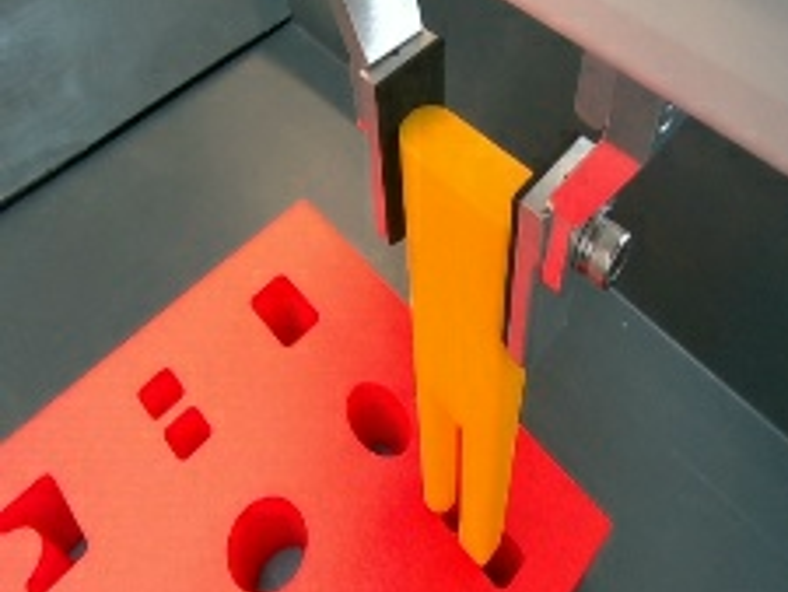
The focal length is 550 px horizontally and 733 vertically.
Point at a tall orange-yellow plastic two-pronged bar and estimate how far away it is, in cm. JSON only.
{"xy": [464, 187], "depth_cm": 12.6}
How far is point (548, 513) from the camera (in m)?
0.252
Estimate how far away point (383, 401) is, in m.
0.283
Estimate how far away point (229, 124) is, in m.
0.431
